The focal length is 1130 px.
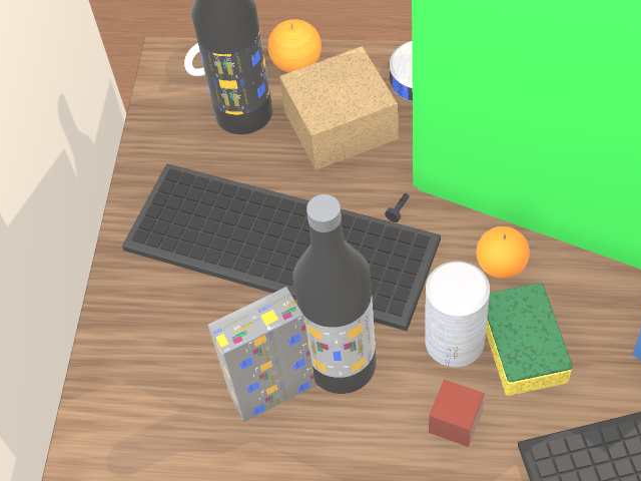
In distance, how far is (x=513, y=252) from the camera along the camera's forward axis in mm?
1270

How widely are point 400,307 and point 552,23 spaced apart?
37.5 centimetres

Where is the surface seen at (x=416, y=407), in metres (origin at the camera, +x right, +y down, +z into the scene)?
(0.104, 0.181, 1.230)

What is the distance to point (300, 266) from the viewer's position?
109.3 cm

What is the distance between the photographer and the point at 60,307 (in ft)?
4.79

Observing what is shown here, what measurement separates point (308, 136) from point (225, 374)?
339 millimetres

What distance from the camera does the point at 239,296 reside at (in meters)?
1.32

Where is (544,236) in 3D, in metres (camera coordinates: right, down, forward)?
(0.264, -0.004, 1.339)

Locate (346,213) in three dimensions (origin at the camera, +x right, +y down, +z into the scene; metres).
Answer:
(0.031, -0.032, 1.360)

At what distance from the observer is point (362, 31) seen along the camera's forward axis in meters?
2.75

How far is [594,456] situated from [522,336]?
14.7cm

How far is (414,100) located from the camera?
1260 mm

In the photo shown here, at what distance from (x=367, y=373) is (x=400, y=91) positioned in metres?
0.41

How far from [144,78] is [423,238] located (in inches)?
18.07

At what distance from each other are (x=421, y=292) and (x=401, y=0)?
1.63 meters

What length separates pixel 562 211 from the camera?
4.228 ft

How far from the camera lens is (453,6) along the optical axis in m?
1.11

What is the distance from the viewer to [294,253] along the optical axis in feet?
4.37
